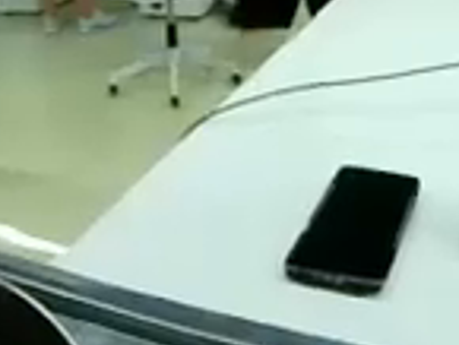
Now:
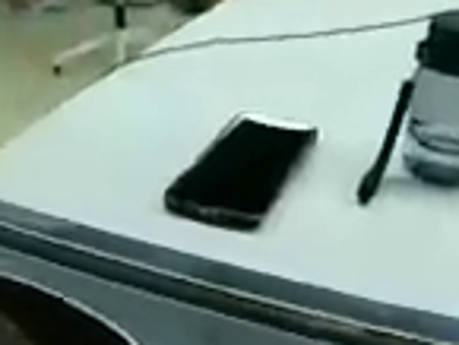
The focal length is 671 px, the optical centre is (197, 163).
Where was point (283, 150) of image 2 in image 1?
[392, 207]
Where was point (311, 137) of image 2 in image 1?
[414, 188]
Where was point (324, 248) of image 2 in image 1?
[444, 309]
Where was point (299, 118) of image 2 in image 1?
[398, 165]
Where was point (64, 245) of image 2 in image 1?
[214, 337]
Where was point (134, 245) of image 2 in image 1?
[282, 333]
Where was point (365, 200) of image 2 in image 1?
out of view
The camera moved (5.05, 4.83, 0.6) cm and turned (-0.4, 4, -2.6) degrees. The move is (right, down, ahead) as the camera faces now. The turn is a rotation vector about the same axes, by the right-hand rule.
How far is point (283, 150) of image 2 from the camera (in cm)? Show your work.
Same point in image 1: (392, 207)
Lens distortion: too large to triangulate
Depth by eye ~ 54.4 cm
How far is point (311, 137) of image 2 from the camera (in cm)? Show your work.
Same point in image 1: (414, 188)
Lens distortion: too large to triangulate
Depth by eye ~ 56.8 cm
